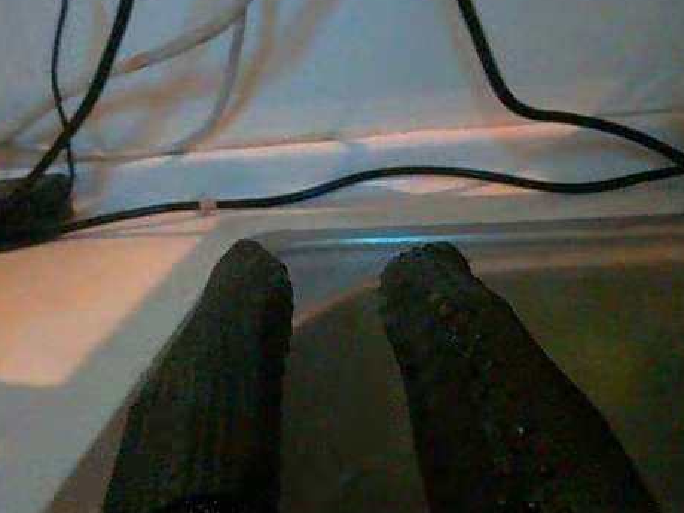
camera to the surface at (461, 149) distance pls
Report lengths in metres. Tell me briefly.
Approximately 0.349 m.

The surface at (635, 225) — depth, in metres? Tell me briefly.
The depth is 0.292 m.

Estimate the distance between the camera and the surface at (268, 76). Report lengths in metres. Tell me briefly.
It's about 0.342 m away.

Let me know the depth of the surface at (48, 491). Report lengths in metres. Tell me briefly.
Depth: 0.169 m.

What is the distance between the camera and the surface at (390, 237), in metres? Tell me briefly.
It's 0.303 m away.

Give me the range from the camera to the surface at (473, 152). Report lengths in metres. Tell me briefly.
Maybe 0.348 m.

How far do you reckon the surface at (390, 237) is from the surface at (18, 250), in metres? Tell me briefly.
My estimate is 0.224 m.

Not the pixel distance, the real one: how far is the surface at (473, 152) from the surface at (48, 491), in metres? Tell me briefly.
I get 0.273 m.

